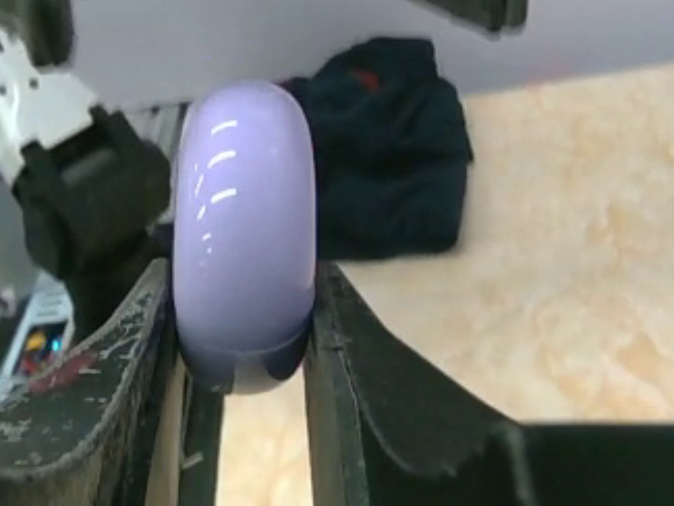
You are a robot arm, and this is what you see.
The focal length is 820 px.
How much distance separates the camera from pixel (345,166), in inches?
23.3 inches
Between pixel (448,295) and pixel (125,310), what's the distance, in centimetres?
43.5 centimetres
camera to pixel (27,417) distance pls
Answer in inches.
3.1 inches
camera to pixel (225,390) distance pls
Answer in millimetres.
119 millimetres
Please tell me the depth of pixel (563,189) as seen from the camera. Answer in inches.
23.8 inches
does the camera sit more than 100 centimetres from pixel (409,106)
no
